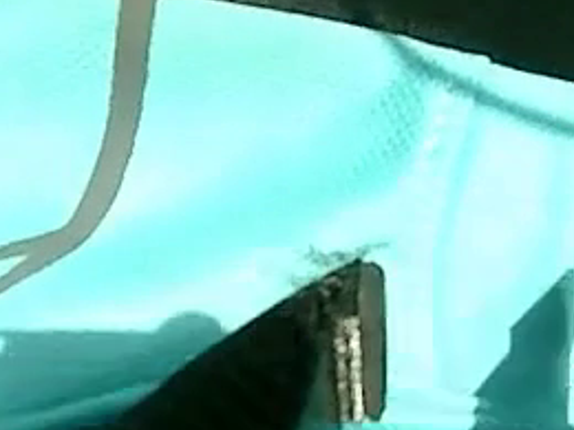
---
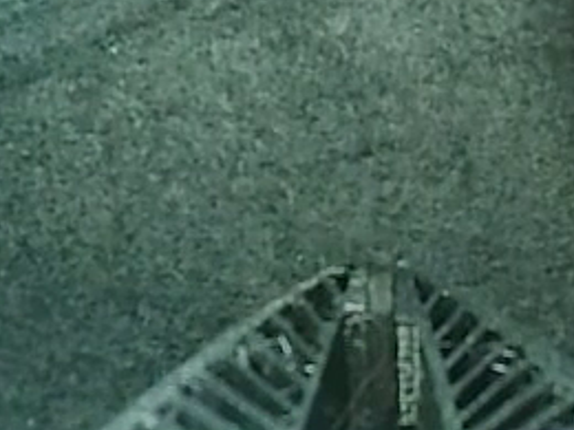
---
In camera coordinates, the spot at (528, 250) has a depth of 14.0 centimetres.
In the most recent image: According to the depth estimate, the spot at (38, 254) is 16.0 centimetres from the camera.
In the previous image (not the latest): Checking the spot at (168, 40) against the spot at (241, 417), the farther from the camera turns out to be the spot at (168, 40).
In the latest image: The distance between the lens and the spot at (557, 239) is 13.9 centimetres.
